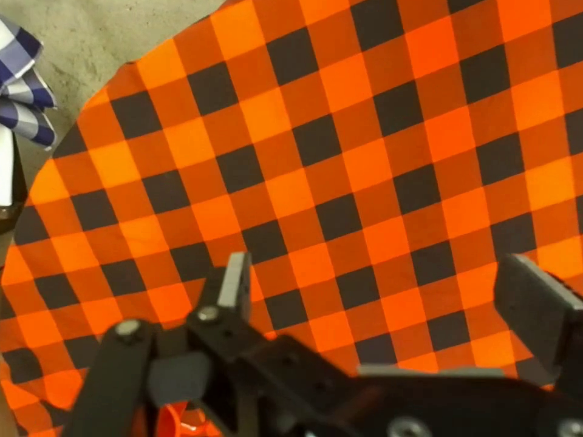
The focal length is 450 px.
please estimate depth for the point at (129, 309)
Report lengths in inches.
about 20.2 inches
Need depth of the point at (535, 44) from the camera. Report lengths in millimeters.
about 390 millimeters
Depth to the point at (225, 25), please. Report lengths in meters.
about 0.411 meters
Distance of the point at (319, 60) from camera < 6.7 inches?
no
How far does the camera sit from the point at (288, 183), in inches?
about 17.6 inches
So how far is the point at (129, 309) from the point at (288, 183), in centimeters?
about 24.1 centimeters
